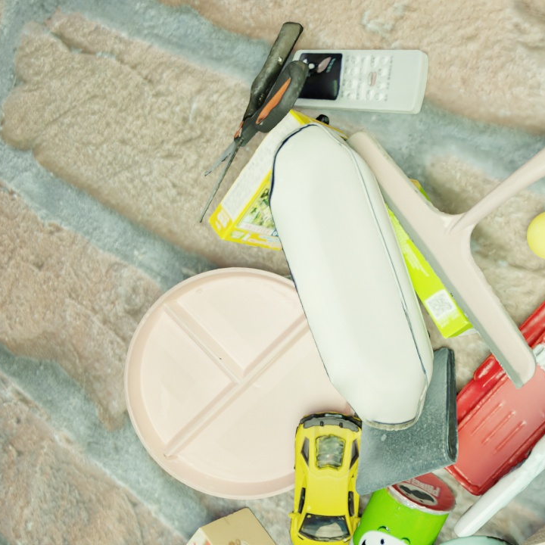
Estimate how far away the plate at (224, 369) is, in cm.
68.3
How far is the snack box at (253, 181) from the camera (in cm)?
67.7
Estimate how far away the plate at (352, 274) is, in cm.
59.4
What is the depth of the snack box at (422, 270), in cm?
60.0
